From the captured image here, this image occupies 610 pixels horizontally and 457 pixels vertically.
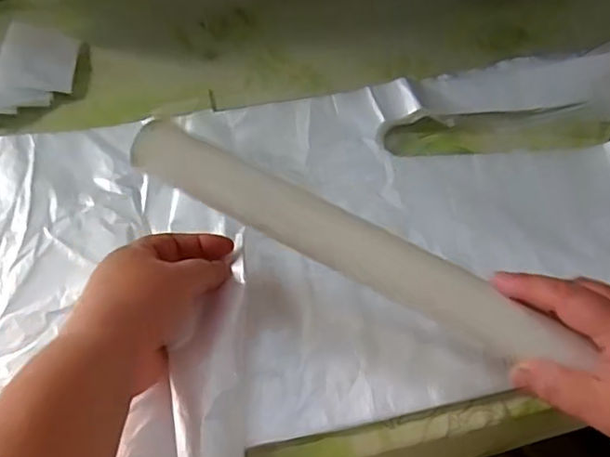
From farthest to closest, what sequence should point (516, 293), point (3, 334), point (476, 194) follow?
point (476, 194), point (3, 334), point (516, 293)

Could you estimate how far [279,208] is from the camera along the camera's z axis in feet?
1.27

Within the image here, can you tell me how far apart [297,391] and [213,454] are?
0.08 metres

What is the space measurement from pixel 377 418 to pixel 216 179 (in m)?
0.19

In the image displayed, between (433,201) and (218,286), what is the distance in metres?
0.20

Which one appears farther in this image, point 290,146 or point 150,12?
point 150,12

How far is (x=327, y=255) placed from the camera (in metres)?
0.38

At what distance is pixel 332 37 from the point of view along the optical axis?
63.0 centimetres

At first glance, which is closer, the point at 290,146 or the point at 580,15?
the point at 290,146

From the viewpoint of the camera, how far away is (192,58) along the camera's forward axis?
623 mm

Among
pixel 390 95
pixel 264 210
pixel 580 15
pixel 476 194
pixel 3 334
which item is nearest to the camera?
pixel 264 210

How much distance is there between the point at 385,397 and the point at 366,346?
42 millimetres

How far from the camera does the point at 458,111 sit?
1.779ft

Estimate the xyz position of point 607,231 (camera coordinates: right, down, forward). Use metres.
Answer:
(0.249, 0.003, 0.462)

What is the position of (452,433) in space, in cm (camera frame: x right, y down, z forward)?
(10.0, 14.0, 38.7)

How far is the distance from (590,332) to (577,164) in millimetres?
231

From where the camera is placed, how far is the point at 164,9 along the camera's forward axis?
0.67 m

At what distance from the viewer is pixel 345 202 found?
0.50 metres

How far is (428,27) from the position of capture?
0.62m

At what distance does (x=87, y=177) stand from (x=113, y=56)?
0.564 feet

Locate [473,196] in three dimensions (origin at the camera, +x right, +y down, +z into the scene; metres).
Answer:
(0.146, -0.028, 0.494)

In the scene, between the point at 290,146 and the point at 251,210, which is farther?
the point at 290,146

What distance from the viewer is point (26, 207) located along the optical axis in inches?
19.75
